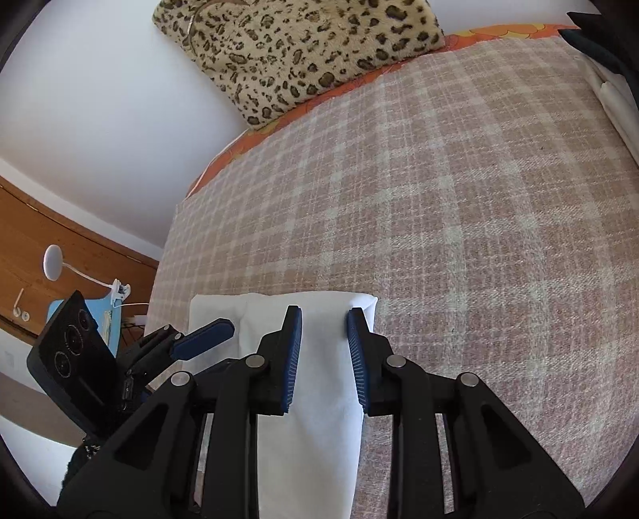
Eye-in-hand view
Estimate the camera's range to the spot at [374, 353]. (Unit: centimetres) Close to 8.3 cm.
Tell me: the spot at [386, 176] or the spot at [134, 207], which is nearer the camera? The spot at [386, 176] is nearer.
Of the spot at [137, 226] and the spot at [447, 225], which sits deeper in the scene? I think the spot at [137, 226].
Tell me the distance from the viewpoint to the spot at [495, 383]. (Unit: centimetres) 8.6 cm from the camera.
